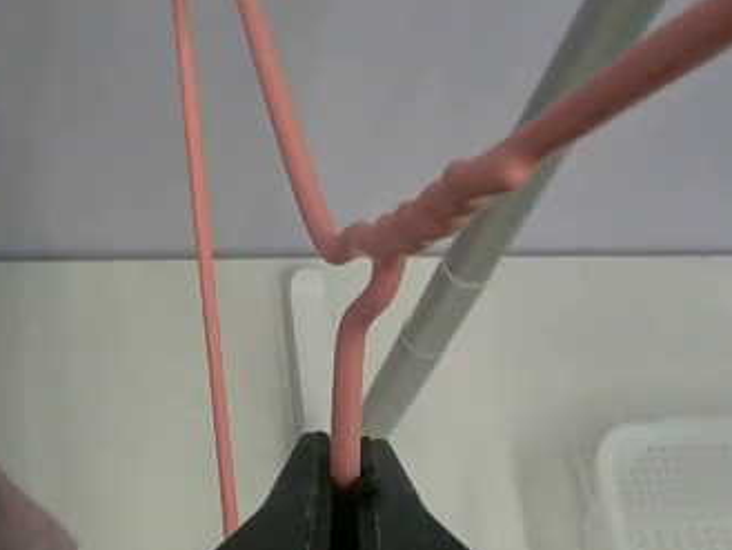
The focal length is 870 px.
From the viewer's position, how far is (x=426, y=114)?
598 millimetres

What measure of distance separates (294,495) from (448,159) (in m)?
0.555

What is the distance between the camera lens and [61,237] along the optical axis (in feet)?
2.125

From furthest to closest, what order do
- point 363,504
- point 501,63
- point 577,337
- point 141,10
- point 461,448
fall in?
1. point 577,337
2. point 461,448
3. point 501,63
4. point 141,10
5. point 363,504

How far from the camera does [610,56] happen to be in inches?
9.98

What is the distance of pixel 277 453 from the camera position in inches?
24.68

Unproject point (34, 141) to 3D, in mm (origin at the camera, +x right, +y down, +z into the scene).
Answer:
(-209, -83, 553)

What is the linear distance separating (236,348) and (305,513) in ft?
1.870

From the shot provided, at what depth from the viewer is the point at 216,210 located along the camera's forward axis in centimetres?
65.4

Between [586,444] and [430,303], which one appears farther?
[586,444]

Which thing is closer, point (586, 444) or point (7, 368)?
point (7, 368)

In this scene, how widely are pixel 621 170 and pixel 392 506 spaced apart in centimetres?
64.1

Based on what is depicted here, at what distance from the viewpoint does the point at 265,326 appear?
681 millimetres

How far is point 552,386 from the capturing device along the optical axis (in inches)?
28.43

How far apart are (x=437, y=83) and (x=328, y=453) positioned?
0.472 metres

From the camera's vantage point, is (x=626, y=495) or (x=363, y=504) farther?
(x=626, y=495)

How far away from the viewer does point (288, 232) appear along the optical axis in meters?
0.694

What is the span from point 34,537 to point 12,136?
0.835 ft

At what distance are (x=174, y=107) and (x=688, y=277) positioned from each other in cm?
52.4

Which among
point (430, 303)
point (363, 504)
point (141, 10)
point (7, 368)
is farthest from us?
point (7, 368)

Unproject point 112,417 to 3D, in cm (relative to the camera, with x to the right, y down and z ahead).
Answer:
(-18.0, 10.1, 60.8)

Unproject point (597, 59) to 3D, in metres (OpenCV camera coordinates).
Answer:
(0.067, -0.062, 0.254)

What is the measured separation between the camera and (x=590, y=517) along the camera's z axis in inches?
25.27
